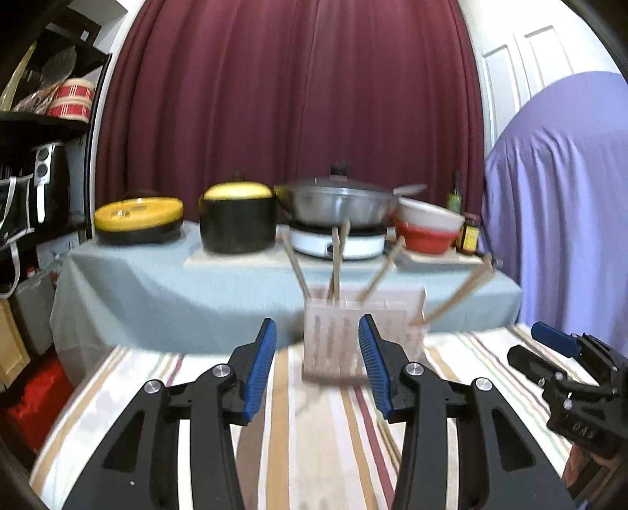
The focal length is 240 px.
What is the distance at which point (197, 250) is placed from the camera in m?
0.600

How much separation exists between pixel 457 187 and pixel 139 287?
3.160 ft

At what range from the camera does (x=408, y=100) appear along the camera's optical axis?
2.715ft

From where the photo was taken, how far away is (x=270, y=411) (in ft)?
0.937

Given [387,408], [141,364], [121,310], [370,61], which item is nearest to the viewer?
[387,408]

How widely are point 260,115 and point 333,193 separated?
63.0 cm

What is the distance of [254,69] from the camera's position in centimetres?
72.7

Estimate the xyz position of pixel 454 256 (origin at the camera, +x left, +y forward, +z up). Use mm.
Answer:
(-416, 644, 24)

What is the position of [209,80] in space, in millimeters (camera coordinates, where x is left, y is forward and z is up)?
(455, 721, 781)

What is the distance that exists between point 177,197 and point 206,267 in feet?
1.835

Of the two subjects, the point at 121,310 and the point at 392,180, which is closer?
the point at 121,310

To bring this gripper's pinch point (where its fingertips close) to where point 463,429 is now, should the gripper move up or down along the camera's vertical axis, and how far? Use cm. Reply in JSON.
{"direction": "down", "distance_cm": 2.0}

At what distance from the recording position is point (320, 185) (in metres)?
0.500

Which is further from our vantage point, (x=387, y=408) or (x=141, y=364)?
(x=141, y=364)

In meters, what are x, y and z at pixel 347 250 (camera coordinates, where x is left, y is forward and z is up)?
(-0.068, 0.529, 0.031)

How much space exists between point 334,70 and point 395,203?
2.248 feet

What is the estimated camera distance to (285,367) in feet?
1.243

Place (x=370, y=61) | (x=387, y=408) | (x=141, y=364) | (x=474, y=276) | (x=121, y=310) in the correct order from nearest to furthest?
(x=387, y=408)
(x=474, y=276)
(x=141, y=364)
(x=121, y=310)
(x=370, y=61)

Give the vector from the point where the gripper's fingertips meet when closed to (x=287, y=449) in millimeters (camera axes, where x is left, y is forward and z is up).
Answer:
(35, 96, -189)

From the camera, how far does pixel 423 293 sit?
0.355 metres

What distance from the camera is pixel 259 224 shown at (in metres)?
0.585

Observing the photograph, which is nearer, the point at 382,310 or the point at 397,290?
the point at 382,310

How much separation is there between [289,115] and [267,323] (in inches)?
38.49

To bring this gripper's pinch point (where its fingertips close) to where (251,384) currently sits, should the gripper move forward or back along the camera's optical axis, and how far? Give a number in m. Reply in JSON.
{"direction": "back", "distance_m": 0.057}

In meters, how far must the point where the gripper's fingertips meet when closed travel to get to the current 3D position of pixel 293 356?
0.311

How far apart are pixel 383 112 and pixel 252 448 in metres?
1.130

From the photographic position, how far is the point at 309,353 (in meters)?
0.332
